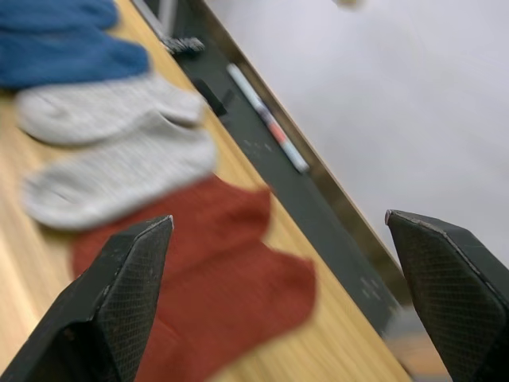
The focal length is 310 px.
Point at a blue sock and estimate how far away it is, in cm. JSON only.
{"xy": [83, 55], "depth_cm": 38.0}
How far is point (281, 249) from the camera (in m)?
0.341
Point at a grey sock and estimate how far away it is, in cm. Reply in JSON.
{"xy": [94, 187], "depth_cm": 28.8}
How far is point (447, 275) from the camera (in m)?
0.073
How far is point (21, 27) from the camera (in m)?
0.358
